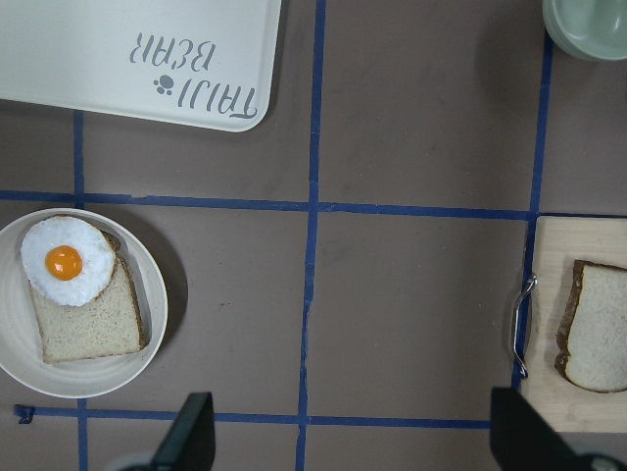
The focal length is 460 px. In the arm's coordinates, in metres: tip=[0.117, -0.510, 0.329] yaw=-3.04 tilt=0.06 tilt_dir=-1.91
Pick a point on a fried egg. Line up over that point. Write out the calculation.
Fried egg: pixel (69, 257)
Going straight down, the gripper lands at: (319, 272)
Error right in the image: about -0.250 m
Error up in the image: about 0.024 m
Image right, in the arm's axes = (cos(yaw), sin(yaw)) = (cos(-3.04), sin(-3.04)) = (-0.995, -0.101)
Image up, in the arm's axes = (-sin(yaw), cos(yaw)) = (0.101, -0.995)
Move = error right * image right + error up * image up = -0.250 * (-0.995, -0.101) + 0.024 * (0.101, -0.995) = (0.251, 0.001) m
Goal = tip + move = (0.117, -0.510) + (0.251, 0.001) = (0.368, -0.509) m
Length of the move = sqrt(0.251^2 + 0.001^2) = 0.251 m
Lined up already (within 0.02 m)? 0.251 >= 0.02, so no
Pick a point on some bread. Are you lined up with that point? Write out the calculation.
Bread: pixel (591, 360)
Going straight down, the gripper lands at: (319, 272)
Error right in the image: about 0.287 m
Error up in the image: about -0.099 m
Image right, in the arm's axes = (cos(yaw), sin(yaw)) = (cos(-3.04), sin(-3.04)) = (-0.995, -0.101)
Image up, in the arm's axes = (-sin(yaw), cos(yaw)) = (0.101, -0.995)
Move = error right * image right + error up * image up = 0.287 * (-0.995, -0.101) + (-0.099) * (0.101, -0.995) = (-0.296, 0.070) m
Goal = tip + move = (0.117, -0.510) + (-0.296, 0.070) = (-0.179, -0.440) m
Length of the move = sqrt((-0.296)^2 + 0.070^2) = 0.304 m
Lined up (within 0.02 m)? 0.304 >= 0.02, so no
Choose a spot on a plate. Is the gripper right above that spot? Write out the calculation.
Plate: pixel (81, 378)
Going straight down, the gripper lands at: (319, 272)
Error right in the image: about -0.258 m
Error up in the image: about -0.108 m
Image right, in the arm's axes = (cos(yaw), sin(yaw)) = (cos(-3.04), sin(-3.04)) = (-0.995, -0.101)
Image up, in the arm's axes = (-sin(yaw), cos(yaw)) = (0.101, -0.995)
Move = error right * image right + error up * image up = -0.258 * (-0.995, -0.101) + (-0.108) * (0.101, -0.995) = (0.246, 0.134) m
Goal = tip + move = (0.117, -0.510) + (0.246, 0.134) = (0.363, -0.376) m
Length of the move = sqrt(0.246^2 + 0.134^2) = 0.280 m
Lined up (within 0.02 m)? 0.280 >= 0.02, so no
